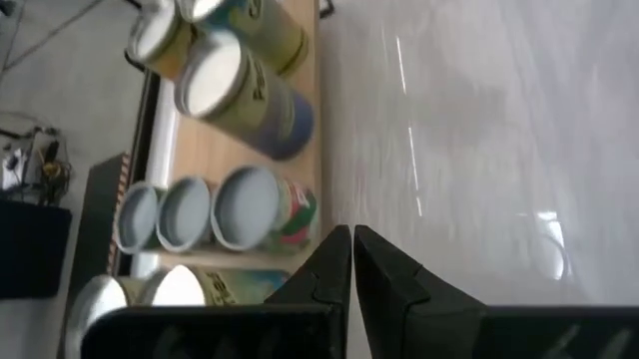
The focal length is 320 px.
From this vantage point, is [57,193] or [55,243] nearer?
[55,243]

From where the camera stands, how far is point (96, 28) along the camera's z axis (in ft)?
9.751

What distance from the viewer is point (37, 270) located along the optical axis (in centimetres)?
203.9

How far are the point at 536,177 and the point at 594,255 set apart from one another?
0.063 metres

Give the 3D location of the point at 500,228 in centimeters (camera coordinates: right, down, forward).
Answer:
(13.4, 3.5, 24.2)

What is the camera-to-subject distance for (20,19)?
4.119 m

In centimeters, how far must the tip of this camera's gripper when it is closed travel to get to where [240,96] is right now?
15.3

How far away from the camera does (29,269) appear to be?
2.008m

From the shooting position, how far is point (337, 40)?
36.6 centimetres

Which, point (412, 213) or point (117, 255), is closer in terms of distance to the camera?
point (412, 213)

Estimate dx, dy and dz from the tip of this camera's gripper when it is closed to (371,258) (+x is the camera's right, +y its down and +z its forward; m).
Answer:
(0.002, 0.000, -0.030)

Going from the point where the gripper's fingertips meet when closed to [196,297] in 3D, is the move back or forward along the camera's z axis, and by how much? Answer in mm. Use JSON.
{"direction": "forward", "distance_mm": 78}

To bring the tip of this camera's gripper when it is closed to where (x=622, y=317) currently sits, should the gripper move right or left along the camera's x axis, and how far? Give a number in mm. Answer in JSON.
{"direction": "right", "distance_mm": 23}

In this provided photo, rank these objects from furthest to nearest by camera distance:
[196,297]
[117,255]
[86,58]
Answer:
[86,58] > [117,255] > [196,297]

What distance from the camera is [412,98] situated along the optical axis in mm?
303

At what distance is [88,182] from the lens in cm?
230.4

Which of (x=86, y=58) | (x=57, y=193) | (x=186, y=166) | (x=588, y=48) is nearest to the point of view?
(x=588, y=48)

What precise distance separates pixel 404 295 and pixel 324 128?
293 mm

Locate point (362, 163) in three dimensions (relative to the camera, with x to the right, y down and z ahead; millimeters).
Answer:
(39, -19, 311)

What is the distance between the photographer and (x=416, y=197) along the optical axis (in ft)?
0.911

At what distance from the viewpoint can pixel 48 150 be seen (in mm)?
2741

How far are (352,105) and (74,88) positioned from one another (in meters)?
3.503

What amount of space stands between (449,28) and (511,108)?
0.102 metres

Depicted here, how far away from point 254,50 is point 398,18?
0.514 ft

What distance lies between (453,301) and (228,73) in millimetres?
210

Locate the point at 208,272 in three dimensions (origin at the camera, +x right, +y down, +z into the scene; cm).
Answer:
(-7.5, 5.9, 21.0)

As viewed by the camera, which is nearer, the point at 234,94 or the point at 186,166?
the point at 234,94
